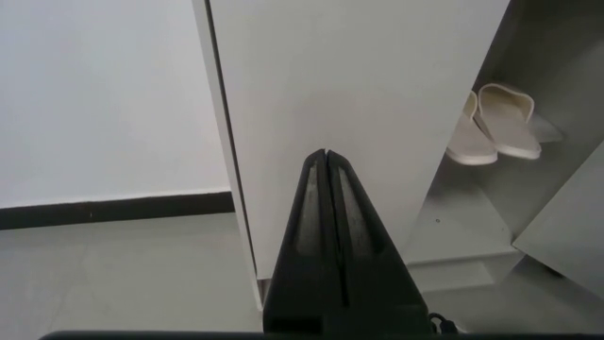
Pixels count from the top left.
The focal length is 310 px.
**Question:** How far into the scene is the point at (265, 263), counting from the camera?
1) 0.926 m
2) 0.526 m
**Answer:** 2

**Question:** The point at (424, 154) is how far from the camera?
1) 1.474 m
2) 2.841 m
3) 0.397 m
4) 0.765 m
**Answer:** 3

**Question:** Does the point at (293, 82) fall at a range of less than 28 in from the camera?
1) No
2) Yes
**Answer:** 2

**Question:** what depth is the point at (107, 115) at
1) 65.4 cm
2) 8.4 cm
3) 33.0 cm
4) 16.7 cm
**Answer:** 1

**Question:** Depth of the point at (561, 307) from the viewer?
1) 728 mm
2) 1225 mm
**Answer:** 1

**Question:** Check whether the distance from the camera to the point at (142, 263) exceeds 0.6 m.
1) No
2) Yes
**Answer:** 2

